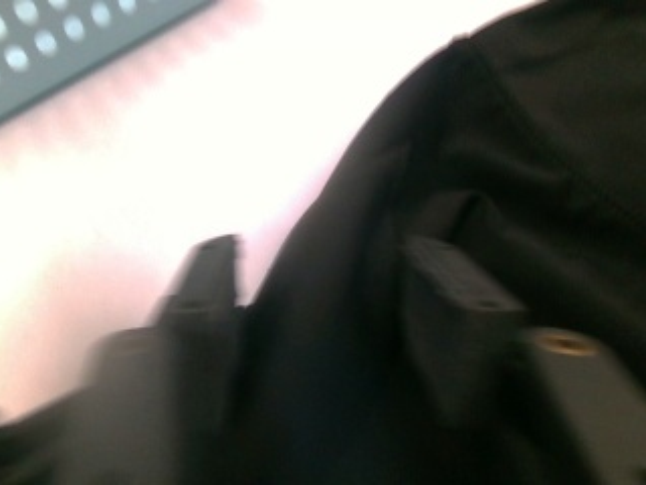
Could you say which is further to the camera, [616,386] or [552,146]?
[552,146]

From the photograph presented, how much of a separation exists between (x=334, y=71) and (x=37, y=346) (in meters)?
0.160

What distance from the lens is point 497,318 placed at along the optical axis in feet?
0.245

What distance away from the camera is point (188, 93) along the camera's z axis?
0.197 meters

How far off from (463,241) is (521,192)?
0.030m

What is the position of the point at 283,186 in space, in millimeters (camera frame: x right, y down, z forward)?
(-15, -20, 161)

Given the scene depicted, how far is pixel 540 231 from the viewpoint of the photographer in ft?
0.490

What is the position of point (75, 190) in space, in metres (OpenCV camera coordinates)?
(-0.100, -0.021, 0.168)

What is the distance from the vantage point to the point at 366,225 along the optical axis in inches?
5.95

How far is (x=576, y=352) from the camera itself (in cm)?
7.1

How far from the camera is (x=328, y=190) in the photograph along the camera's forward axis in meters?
0.158

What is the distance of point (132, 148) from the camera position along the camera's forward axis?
0.587 feet

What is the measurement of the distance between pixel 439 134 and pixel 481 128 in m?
0.016

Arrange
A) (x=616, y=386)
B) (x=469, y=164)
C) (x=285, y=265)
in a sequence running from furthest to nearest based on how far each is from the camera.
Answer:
(x=469, y=164) > (x=285, y=265) > (x=616, y=386)

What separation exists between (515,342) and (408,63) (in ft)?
0.503

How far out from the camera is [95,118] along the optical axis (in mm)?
192

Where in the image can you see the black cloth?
[582, 152]

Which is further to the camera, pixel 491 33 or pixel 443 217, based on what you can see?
pixel 491 33
